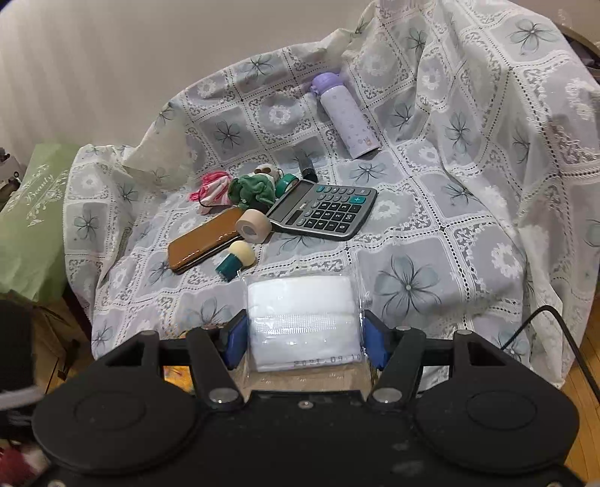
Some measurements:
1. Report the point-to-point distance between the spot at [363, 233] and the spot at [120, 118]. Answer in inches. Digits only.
27.0
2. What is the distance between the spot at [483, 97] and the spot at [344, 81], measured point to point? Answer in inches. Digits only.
12.7
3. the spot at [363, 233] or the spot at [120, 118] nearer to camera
spot at [363, 233]
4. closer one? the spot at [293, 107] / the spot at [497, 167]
spot at [497, 167]
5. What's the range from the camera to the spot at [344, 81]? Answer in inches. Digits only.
20.2
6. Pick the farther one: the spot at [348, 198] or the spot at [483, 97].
spot at [348, 198]
